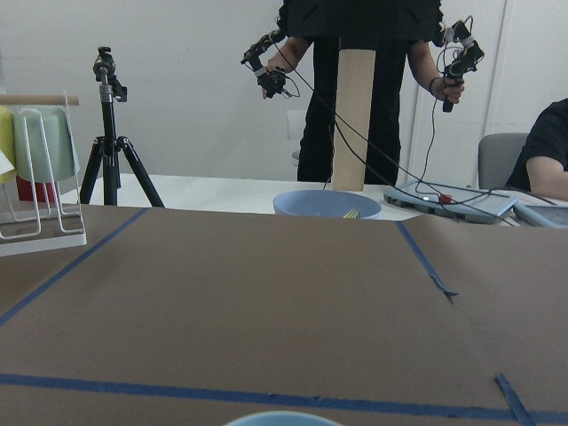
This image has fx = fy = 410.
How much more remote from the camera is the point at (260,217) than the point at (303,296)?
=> 23 cm
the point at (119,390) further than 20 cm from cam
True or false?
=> true
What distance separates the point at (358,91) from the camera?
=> 115 cm
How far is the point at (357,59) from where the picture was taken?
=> 113 cm
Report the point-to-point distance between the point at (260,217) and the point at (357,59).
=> 69 cm
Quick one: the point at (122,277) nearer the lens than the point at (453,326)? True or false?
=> false
